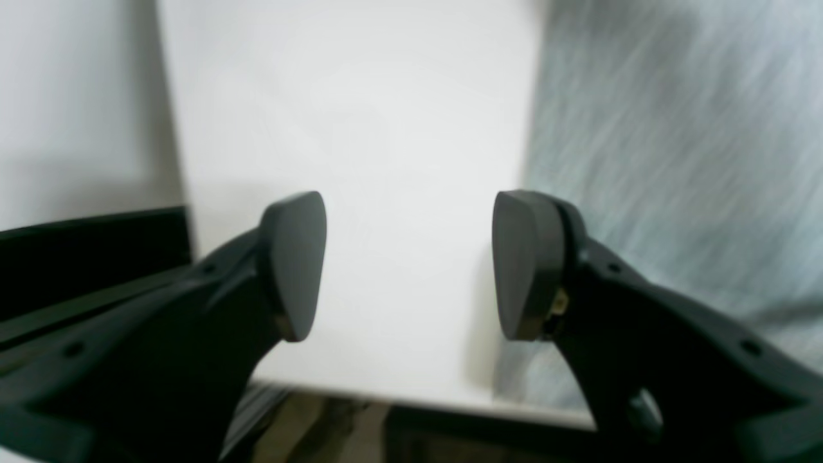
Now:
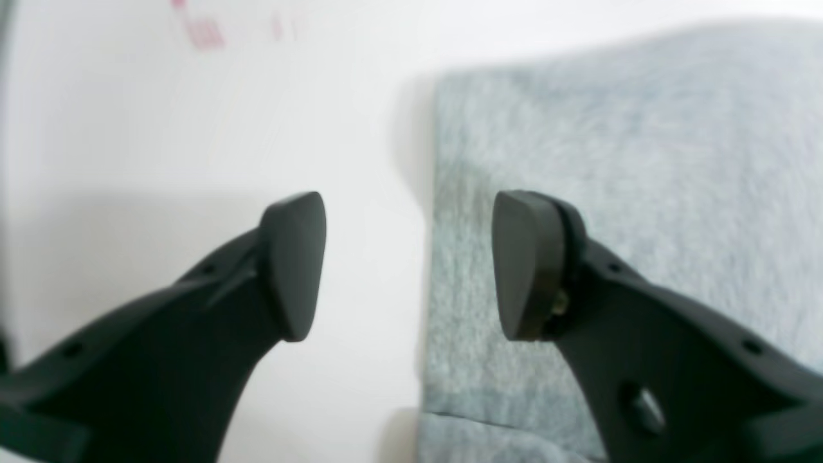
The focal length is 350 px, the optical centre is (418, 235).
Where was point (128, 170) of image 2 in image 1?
[266, 38]
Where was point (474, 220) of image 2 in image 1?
[561, 57]
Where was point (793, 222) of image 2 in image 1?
out of view
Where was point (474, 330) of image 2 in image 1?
[554, 160]
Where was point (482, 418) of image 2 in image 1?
hidden
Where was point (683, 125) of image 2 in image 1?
out of view
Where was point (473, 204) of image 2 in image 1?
[562, 41]
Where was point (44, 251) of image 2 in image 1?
[206, 111]
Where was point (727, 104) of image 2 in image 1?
out of view
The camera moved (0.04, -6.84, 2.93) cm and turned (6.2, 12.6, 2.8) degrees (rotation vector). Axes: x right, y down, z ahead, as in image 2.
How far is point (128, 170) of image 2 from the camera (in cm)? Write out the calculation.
In image 1: (266, 38)
Lens distortion: small
With the camera's turn undone = (266, 38) rotated by (-6.2, -12.6, -2.8) degrees = (165, 73)
Parallax in y = 73 - 170 = -97 px
Pixels from centre = 73 - 235 = -162 px
Depth = (focal length * move down - pixels from centre * move ahead) / parallax = (350 * (-6.84) - (-162) * 2.93) / (-97) = (-2394 - (-474.66)) / (-97) = -1919.34 / (-97) = 19.8 cm
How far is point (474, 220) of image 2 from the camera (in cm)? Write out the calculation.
In image 1: (561, 57)
Lens distortion: small
With the camera's turn undone = (561, 57) rotated by (-6.2, -12.6, -2.8) degrees = (466, 107)
Parallax in y = 107 - 220 = -113 px
Pixels from centre = 107 - 235 = -128 px
Depth = (focal length * move down - pixels from centre * move ahead) / parallax = (350 * (-6.84) - (-128) * 2.93) / (-113) = (-2394 - (-375.04)) / (-113) = -2018.96 / (-113) = 17.9 cm
